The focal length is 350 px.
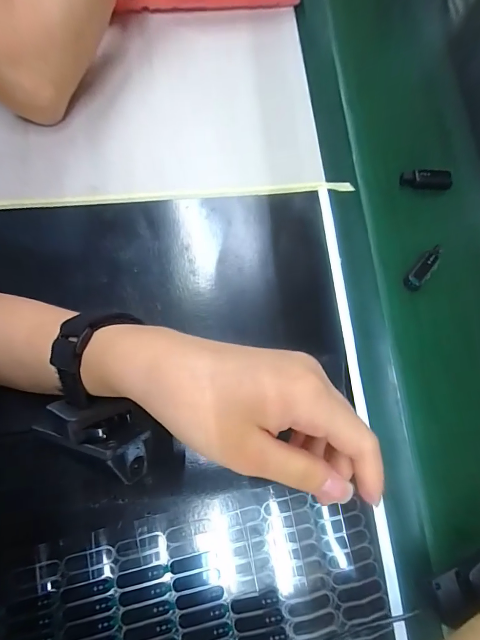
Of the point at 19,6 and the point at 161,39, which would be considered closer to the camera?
the point at 19,6

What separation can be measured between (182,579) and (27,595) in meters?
0.117

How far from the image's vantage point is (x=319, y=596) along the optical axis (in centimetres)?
24.1

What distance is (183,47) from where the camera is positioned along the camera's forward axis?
49.1cm

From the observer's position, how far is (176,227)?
0.380 meters

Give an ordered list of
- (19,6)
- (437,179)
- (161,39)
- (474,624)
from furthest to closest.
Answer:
1. (161,39)
2. (437,179)
3. (19,6)
4. (474,624)

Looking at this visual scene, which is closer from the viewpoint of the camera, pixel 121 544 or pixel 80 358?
pixel 80 358

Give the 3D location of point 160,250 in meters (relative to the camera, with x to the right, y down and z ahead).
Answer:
(-0.075, -0.061, 0.371)

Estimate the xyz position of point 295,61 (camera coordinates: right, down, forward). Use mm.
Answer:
(70, -287, 467)

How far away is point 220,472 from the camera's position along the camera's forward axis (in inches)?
11.13

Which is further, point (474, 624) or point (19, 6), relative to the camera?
point (19, 6)

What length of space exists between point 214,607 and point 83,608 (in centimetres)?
10.0

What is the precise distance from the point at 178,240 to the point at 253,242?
0.075 meters

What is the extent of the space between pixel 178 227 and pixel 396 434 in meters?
0.290

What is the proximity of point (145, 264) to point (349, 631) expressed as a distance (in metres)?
0.368

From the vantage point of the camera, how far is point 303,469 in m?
0.140

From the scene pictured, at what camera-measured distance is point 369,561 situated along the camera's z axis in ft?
0.820

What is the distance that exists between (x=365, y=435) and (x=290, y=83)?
1.539 ft

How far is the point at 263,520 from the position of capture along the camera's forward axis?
26.5cm

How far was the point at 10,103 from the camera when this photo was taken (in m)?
0.404

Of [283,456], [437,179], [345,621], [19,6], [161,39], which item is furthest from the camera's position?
[161,39]

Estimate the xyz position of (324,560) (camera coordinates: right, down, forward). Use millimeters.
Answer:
(71, 200, 252)

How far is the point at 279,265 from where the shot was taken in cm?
36.8
